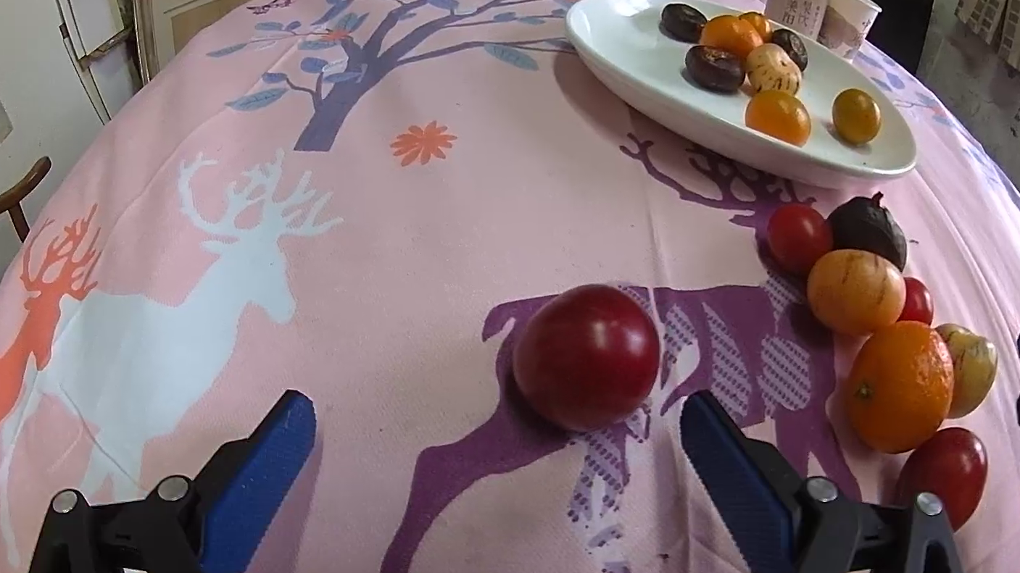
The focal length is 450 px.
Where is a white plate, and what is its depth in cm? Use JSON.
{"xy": [617, 34], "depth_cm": 28.7}
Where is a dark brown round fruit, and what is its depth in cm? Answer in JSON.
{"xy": [718, 70], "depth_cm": 23.5}
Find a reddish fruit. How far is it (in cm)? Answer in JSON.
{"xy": [589, 351], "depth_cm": 10.6}
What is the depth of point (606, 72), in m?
0.204
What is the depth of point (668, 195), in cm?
19.0
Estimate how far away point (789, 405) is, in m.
0.127
